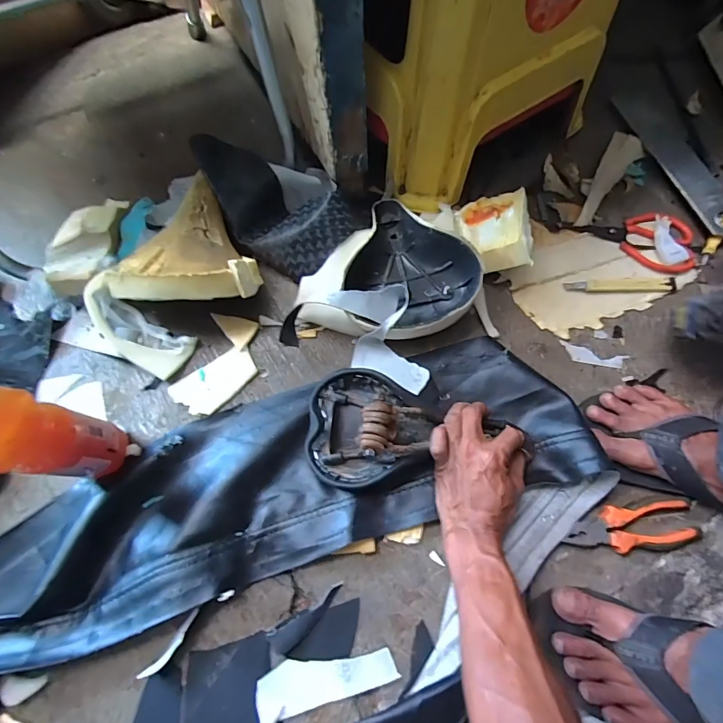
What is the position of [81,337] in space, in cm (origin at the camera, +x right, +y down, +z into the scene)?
(-37.5, -3.3, 55.2)

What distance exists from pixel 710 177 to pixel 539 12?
0.419 m

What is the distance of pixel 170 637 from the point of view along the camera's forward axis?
17.23 inches

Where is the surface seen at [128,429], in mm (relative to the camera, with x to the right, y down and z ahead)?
(-289, 85, 512)

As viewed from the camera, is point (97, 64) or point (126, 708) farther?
point (97, 64)

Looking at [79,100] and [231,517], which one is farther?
[79,100]

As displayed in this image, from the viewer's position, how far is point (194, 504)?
46.9 centimetres

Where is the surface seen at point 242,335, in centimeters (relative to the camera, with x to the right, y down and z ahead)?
(-15.8, -3.5, 54.5)

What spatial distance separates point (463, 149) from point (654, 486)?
1.593 ft

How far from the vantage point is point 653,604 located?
1.488ft

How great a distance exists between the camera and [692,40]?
0.744 metres

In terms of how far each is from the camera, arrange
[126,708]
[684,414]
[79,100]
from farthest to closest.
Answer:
[79,100] > [684,414] > [126,708]

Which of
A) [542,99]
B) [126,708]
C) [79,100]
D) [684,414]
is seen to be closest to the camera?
[126,708]

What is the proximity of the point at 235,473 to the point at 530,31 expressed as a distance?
612mm

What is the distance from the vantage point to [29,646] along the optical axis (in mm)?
405

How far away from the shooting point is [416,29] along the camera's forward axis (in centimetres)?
44.4

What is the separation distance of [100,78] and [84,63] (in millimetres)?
63

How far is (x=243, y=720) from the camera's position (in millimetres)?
414

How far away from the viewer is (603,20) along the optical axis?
517 millimetres

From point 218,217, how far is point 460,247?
326 millimetres

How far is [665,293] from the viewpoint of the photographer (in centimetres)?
58.6

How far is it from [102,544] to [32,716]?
16.3 cm

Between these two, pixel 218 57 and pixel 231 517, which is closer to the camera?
pixel 231 517
